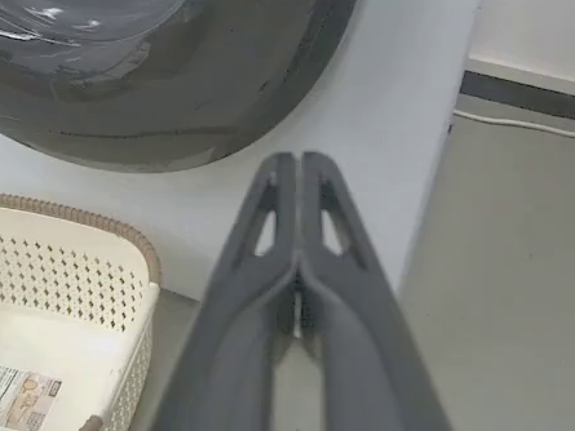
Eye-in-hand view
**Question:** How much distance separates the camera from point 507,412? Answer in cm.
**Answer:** I'd estimate 65.2 cm.

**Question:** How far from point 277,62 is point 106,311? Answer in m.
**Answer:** Estimated: 0.383 m.

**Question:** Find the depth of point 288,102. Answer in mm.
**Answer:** 388 mm.

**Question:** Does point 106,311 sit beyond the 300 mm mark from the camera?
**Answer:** yes

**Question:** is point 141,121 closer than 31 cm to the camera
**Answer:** no

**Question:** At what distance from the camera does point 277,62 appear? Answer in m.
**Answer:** About 0.367 m from the camera.

